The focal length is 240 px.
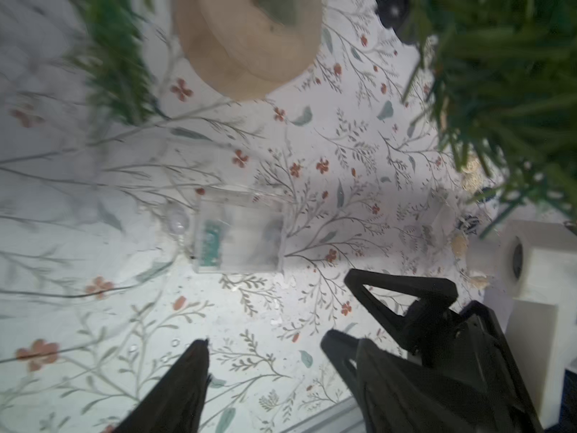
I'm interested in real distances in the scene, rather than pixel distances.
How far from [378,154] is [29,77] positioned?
0.972 feet

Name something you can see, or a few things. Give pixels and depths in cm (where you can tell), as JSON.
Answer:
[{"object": "small clear bulb", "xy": [177, 221]}, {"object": "floral-print table", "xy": [71, 232], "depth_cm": 15.1}, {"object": "clear battery box", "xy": [238, 232]}]

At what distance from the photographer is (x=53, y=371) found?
0.154 m

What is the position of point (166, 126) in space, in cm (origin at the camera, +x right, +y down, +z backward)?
(-8.6, -6.0, -17.1)

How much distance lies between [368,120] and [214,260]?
21.8 cm

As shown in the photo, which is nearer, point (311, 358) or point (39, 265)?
point (39, 265)

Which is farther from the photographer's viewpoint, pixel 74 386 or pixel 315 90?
pixel 315 90

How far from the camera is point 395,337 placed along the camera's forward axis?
0.193m

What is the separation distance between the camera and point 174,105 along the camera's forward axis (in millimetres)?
172

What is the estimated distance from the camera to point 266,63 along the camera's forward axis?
0.152m

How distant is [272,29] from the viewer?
15.0 centimetres

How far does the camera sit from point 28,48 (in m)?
0.131

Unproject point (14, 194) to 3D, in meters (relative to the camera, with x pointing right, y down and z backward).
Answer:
(-0.154, -0.012, -0.135)

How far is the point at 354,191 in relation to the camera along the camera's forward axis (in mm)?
277

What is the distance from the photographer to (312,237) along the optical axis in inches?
9.97

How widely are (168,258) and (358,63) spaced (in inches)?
10.11

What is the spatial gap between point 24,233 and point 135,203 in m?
0.057
